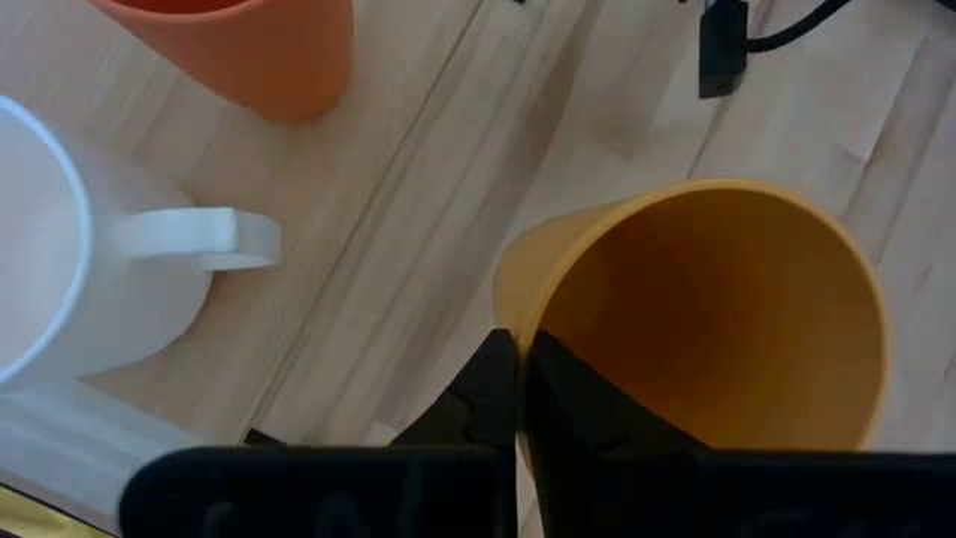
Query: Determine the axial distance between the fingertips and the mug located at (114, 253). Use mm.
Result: 25 mm
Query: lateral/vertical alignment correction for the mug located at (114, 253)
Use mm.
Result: left: 108 mm; up: 17 mm
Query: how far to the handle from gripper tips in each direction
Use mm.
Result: left: 81 mm; up: 19 mm; forward: 33 mm
